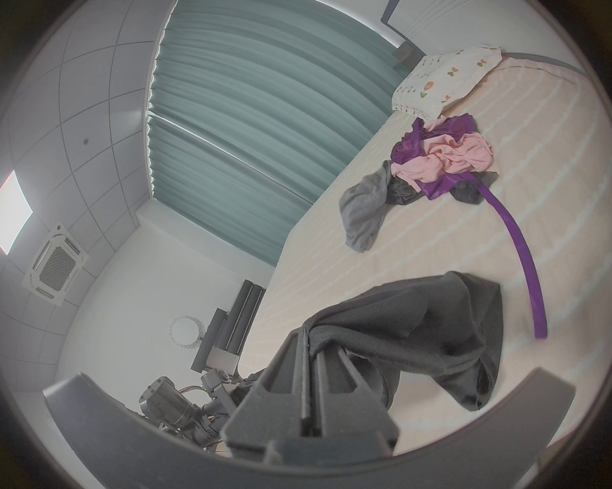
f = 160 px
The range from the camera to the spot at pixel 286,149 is 1503 millimetres.
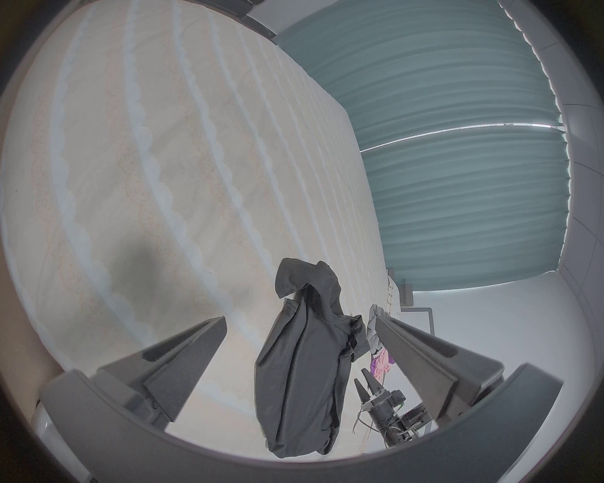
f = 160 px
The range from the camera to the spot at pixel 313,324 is 265 millimetres.
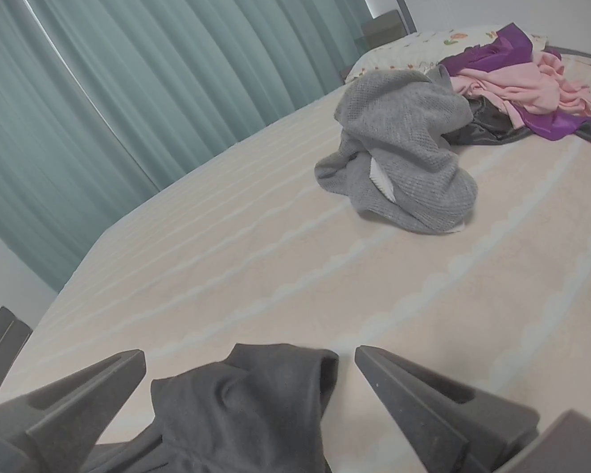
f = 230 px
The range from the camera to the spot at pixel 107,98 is 919 millimetres.
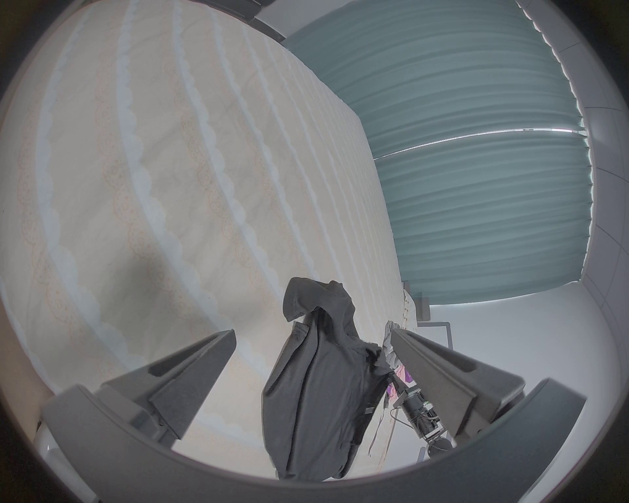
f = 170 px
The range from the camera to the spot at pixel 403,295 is 1371 millimetres.
